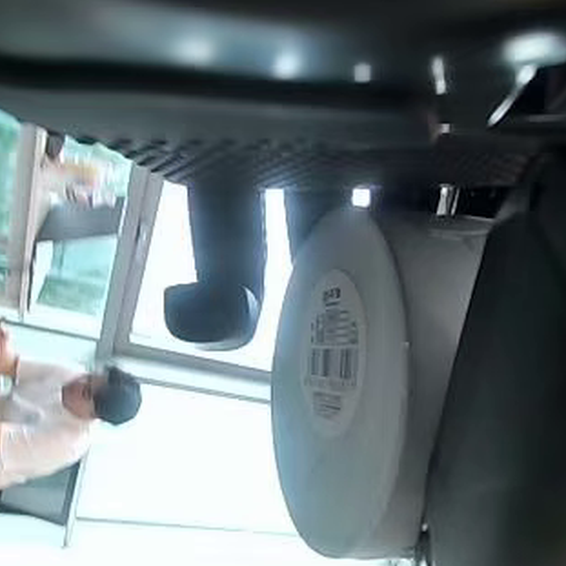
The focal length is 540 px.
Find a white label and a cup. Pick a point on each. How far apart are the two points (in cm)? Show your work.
White label: pixel (333, 355), depth ≈ 9.3 cm
Cup: pixel (352, 481), depth ≈ 8.7 cm
Offset in the image plane ≈ 2.0 cm
Depth offset = 9.3 - 8.7 = 0.6 cm
Straight-line distance = sqrt(offset in the image plane^2 + depth offset^2) = sqrt(2.0^2 + 0.6^2) = 2.1 cm
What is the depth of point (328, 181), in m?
0.086
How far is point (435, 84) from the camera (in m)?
0.051
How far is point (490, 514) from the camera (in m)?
0.062
